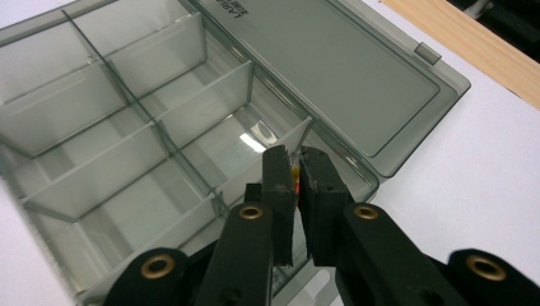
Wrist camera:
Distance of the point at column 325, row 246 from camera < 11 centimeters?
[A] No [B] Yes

[B] Yes

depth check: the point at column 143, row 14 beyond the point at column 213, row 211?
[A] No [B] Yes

[B] Yes

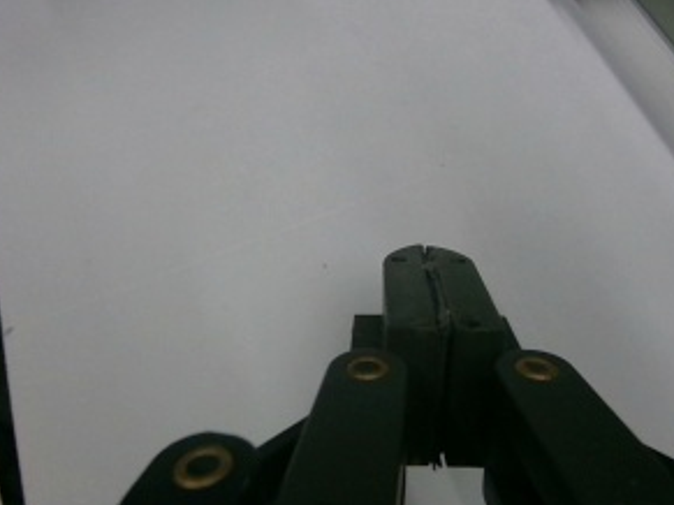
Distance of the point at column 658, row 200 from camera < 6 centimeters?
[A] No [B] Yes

[A] No

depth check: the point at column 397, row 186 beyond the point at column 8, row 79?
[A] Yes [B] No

[B] No

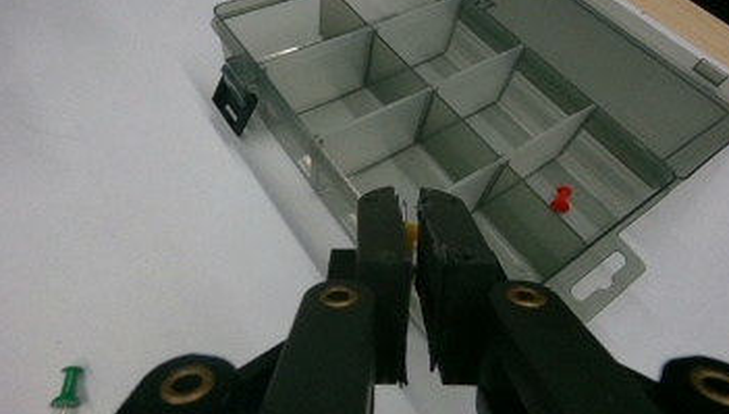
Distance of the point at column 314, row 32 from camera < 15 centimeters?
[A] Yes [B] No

[B] No

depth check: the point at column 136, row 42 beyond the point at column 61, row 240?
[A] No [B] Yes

[B] Yes

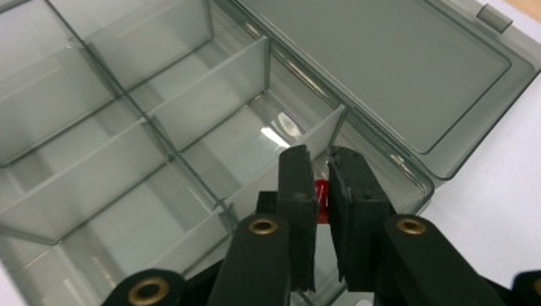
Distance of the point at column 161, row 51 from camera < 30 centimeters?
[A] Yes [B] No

[A] Yes

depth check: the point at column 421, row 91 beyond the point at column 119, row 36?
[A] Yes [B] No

[A] Yes

